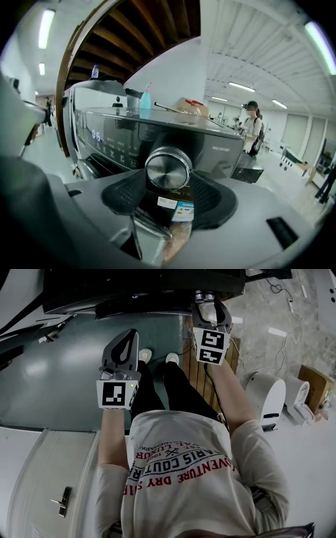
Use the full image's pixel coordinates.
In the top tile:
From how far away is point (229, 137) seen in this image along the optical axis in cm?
9.0

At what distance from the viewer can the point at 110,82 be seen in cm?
52.7

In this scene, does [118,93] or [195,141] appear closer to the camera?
[195,141]

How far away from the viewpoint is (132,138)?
119 mm

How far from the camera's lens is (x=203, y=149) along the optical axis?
10.0 cm

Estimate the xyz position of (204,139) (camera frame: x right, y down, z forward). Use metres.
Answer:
(0.047, 0.010, 0.098)

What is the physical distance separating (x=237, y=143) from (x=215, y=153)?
0.04m

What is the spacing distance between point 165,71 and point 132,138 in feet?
5.76

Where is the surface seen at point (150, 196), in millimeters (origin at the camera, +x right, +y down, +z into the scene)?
(-36, 133, 135)

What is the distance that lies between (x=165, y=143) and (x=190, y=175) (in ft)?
0.17

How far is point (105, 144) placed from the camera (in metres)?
0.14

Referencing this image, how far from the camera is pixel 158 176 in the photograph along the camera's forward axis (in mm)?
92

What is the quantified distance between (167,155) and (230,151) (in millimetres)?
88

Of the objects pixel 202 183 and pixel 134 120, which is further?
pixel 134 120

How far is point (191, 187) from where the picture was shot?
8.1cm

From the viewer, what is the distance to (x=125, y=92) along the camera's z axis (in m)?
0.74

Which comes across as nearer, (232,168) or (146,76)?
(232,168)
